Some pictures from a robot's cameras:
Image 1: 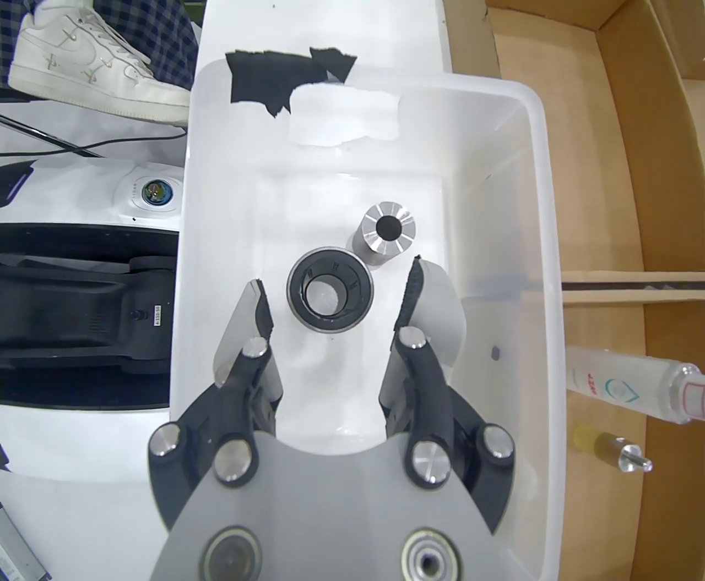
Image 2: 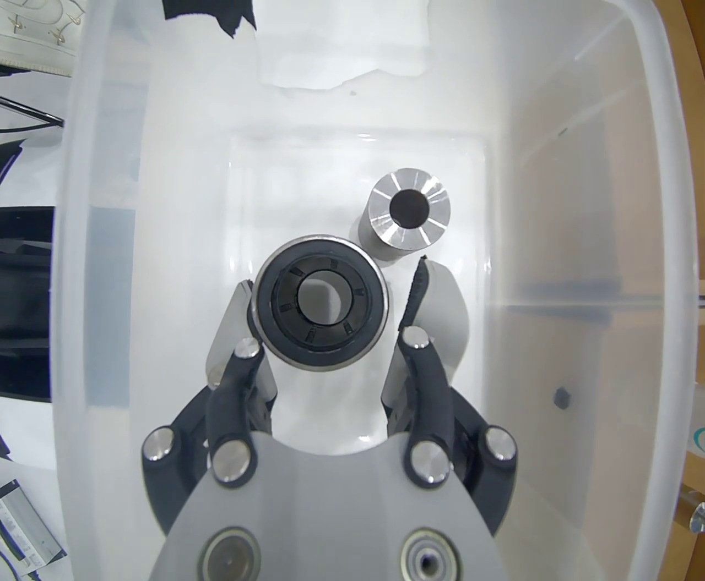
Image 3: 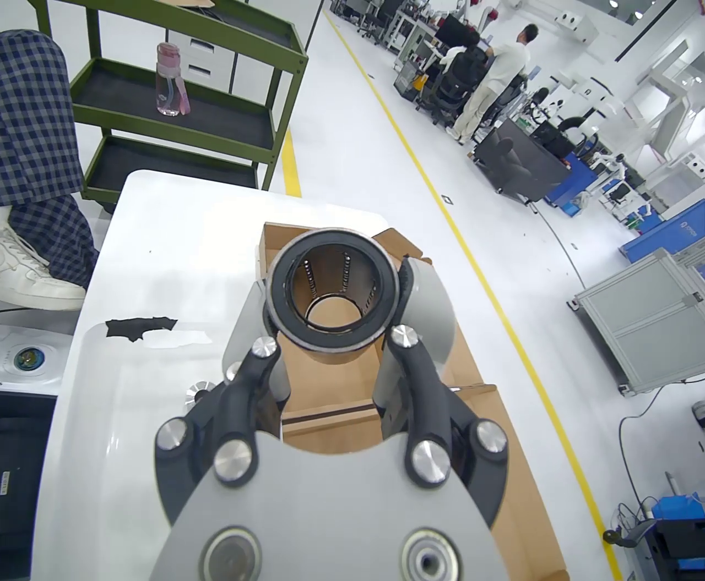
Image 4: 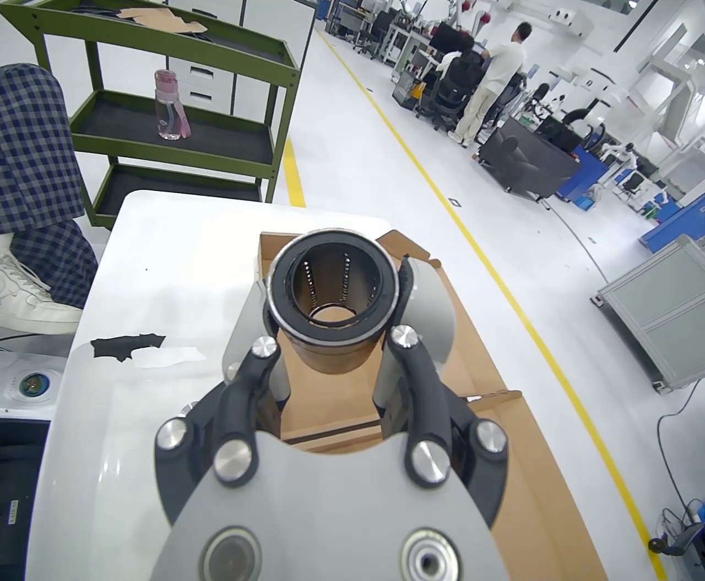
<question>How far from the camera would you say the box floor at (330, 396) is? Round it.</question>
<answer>0.39 metres</answer>
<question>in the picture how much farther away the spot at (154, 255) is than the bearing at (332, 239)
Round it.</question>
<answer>0.32 metres</answer>
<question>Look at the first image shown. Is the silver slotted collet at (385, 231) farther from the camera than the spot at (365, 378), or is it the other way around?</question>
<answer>the spot at (365, 378)</answer>
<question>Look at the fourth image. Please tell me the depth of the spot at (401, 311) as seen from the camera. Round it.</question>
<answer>0.10 metres</answer>
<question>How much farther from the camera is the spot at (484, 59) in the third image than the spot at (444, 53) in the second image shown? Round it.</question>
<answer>2.73 metres</answer>
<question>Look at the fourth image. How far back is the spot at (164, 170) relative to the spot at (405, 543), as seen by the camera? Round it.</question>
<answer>1.05 metres</answer>
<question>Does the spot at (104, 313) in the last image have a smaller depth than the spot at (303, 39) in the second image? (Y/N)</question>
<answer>N</answer>
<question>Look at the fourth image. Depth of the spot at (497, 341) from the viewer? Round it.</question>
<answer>1.41 metres</answer>
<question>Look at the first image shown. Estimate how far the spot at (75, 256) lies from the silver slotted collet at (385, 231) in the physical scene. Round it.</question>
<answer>0.68 metres</answer>
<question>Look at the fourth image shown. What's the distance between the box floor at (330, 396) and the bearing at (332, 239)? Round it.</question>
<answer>0.34 metres</answer>
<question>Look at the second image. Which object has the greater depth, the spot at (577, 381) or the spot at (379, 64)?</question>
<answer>the spot at (379, 64)</answer>
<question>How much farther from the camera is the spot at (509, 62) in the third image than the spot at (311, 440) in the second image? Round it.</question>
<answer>2.63 metres</answer>
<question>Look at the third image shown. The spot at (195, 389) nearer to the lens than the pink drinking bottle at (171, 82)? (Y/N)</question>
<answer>Y</answer>
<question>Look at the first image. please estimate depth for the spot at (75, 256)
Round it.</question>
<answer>0.52 metres</answer>
